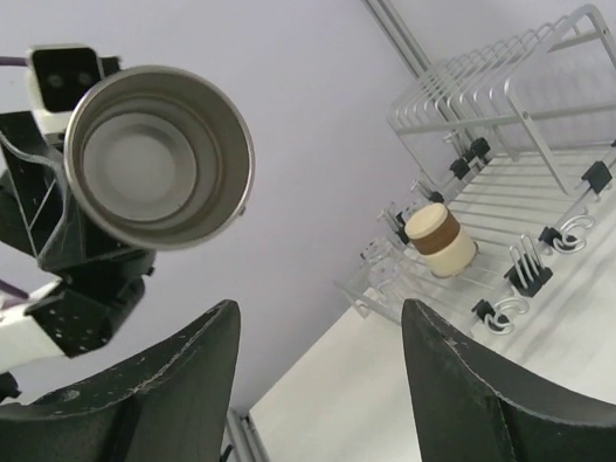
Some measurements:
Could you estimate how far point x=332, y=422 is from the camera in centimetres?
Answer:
63.7 centimetres
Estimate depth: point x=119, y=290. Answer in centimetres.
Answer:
39.6 centimetres
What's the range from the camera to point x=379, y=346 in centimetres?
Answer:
70.1 centimetres
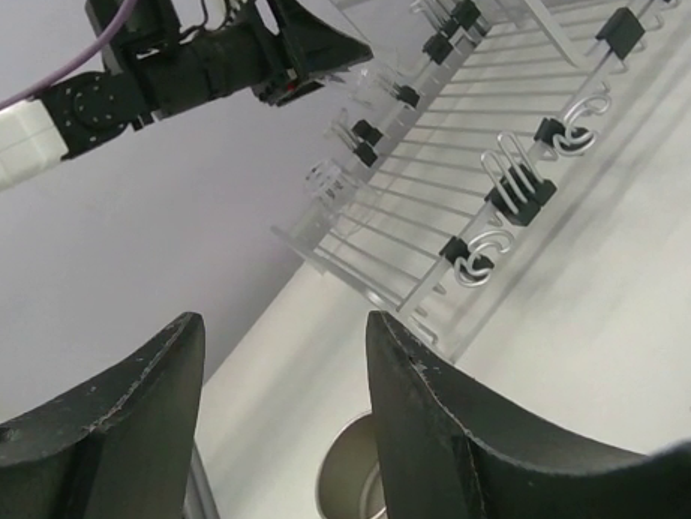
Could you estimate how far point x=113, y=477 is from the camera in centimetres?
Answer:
7.1 centimetres
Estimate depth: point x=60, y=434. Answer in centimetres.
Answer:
7.2 centimetres
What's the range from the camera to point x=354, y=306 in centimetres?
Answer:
65.1 centimetres
